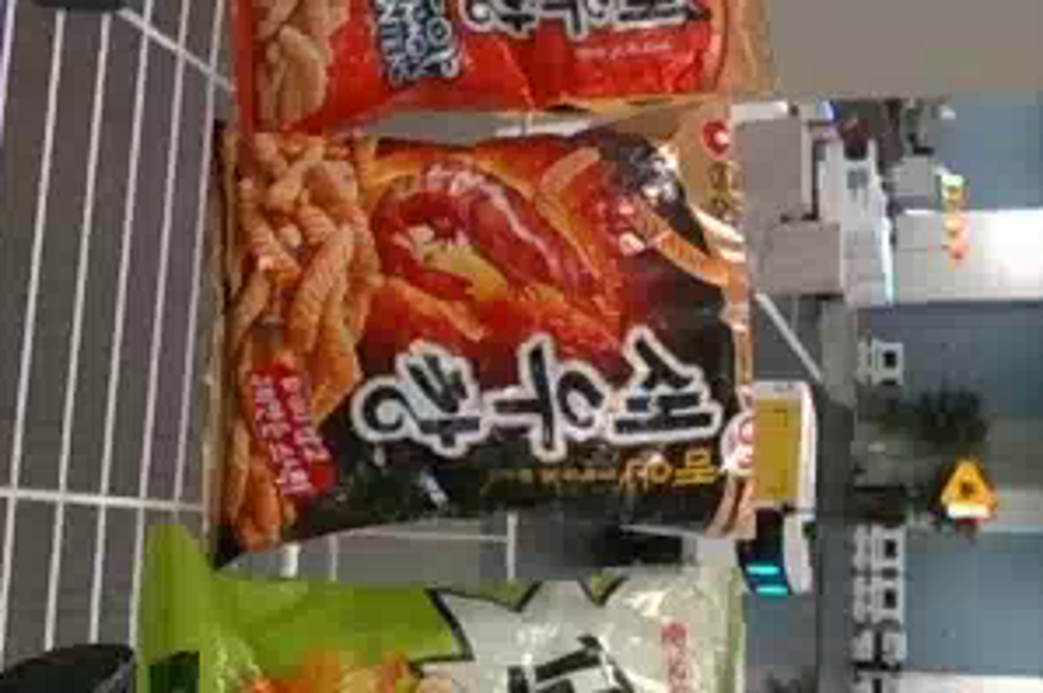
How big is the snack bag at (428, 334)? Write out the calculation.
Physical size ~ 19.8 cm
Endpoints: (215, 346), (746, 317)
Apparent size = sqrt((746 - 215)**2 + (346 - 317)**2) = 532 px
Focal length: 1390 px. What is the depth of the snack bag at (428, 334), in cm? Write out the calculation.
Depth = focal length * physical size / apparent size = 1390 * 19.8 / 532 = 51.7 cm
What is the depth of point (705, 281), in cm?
52.7
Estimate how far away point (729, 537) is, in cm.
54.2
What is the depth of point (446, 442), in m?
0.50
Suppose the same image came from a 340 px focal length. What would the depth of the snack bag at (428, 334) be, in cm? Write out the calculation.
Depth = focal length * physical size / apparent size = 340 * 19.8 / 532 = 12.7 cm
